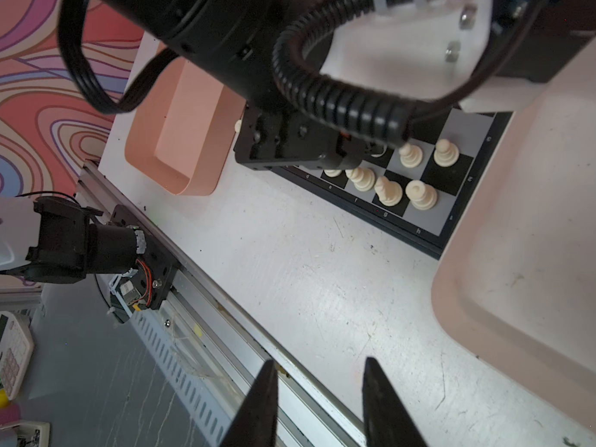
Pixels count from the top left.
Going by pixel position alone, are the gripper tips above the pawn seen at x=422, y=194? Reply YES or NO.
NO

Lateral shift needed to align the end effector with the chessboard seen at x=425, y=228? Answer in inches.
3.1 inches right

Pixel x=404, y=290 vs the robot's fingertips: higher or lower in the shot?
higher

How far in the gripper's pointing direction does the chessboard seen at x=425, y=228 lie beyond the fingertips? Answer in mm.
approximately 115 millimeters

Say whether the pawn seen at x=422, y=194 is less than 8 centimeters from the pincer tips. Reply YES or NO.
NO

